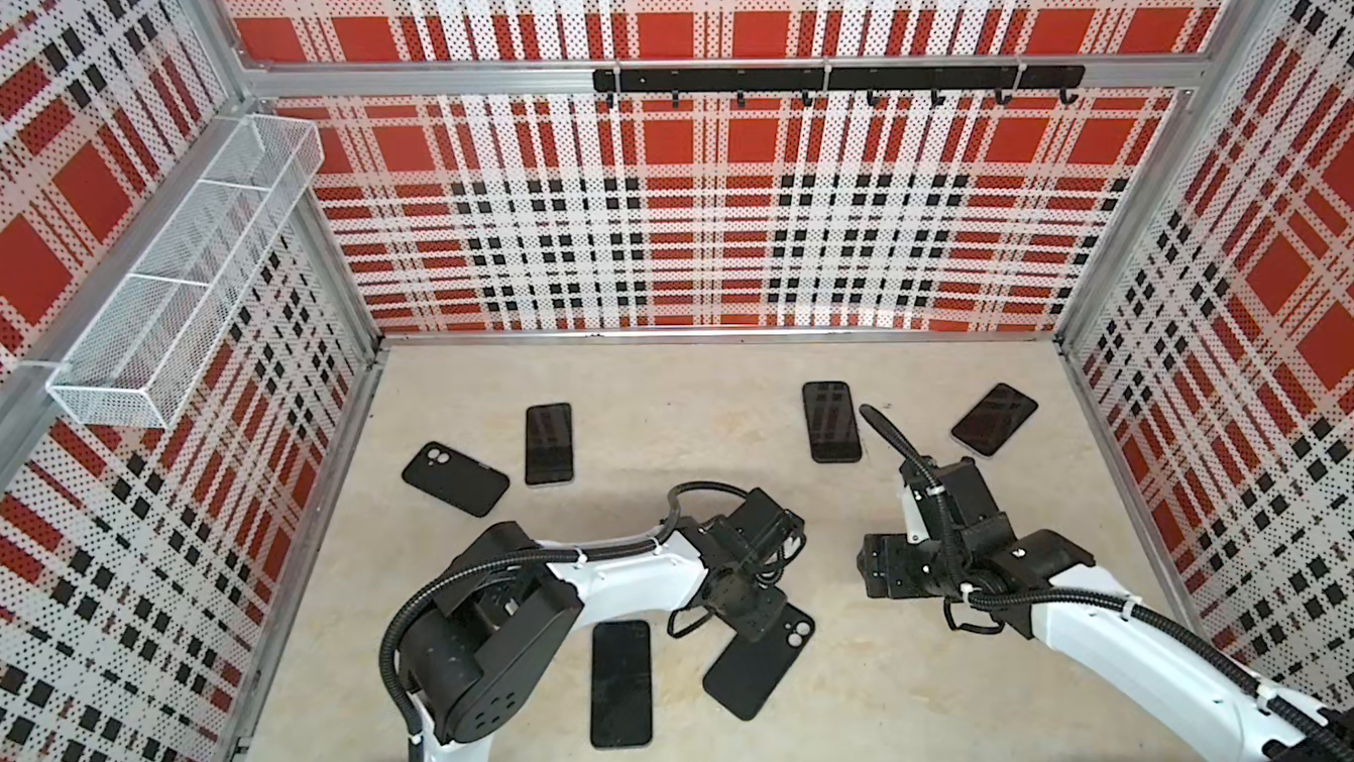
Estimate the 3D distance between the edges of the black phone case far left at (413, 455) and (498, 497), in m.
0.15
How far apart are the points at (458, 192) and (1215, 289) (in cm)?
102.0
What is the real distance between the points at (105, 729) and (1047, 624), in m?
0.86
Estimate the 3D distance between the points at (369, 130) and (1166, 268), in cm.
110.3
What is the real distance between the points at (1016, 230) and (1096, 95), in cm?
22.3
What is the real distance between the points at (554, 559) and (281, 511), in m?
0.67
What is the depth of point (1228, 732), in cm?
44.6
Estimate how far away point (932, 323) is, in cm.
127.2
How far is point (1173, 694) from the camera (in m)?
0.48
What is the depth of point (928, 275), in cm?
120.6
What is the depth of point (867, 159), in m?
1.04
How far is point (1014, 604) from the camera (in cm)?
59.5
